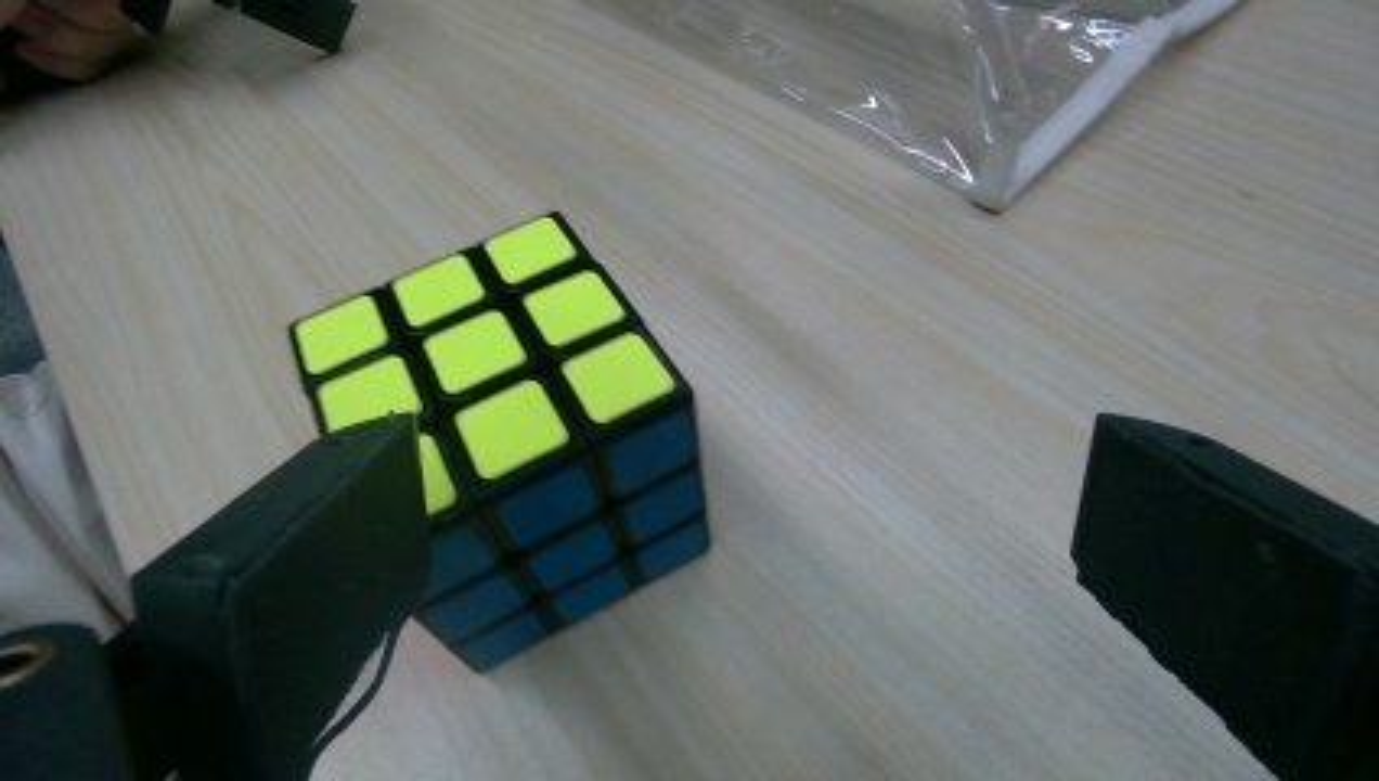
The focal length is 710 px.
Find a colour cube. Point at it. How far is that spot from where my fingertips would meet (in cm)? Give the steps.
Where the fingertips would meet: pixel (744, 431), depth ≈ 11.2 cm
Colour cube: pixel (499, 346), depth ≈ 12.0 cm
Forward = object depth − fingertip depth = 12.0 − 11.2 = 0.8 cm
Right of the fingertips ≈ -4.1 cm
Down from the fingertips ≈ -1.4 cm
Straight-line distance = √(forward² + right² + down²) = √(0.8² + (-4.1)² + (-1.4)²) = 4.4 cm
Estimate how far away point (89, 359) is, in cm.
20.9
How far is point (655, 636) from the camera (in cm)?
14.6
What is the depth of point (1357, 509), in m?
0.15
